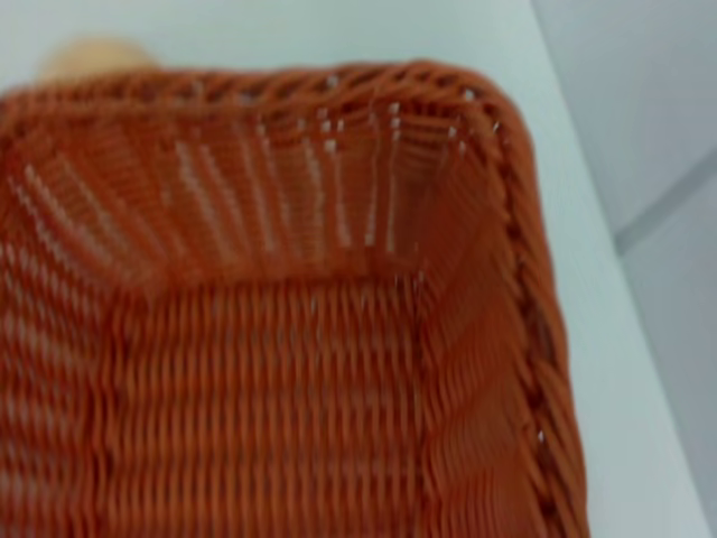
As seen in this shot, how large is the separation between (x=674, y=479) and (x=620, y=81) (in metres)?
0.199

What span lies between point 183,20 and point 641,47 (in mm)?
245

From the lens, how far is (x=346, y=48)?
1.240ft

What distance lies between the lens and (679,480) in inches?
13.10

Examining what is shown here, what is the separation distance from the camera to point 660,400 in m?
0.344

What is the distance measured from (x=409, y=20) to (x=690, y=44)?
156 mm

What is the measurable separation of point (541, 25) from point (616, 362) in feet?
0.673

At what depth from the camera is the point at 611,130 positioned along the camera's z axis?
0.358m

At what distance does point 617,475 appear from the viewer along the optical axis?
0.325 m

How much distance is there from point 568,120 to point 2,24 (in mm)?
315

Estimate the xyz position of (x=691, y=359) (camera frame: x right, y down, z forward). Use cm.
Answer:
(15.2, 4.2, 32.1)

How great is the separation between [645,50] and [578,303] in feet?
0.412

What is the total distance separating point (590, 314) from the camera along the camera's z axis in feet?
1.145

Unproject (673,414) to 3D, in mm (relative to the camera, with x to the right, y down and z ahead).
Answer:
(153, 71, 340)

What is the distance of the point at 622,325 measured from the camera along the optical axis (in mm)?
350

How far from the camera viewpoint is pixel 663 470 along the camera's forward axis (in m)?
0.333

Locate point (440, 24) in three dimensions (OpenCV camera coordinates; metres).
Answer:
(0.043, -0.143, 0.395)

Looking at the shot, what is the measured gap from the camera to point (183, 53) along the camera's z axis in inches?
15.00
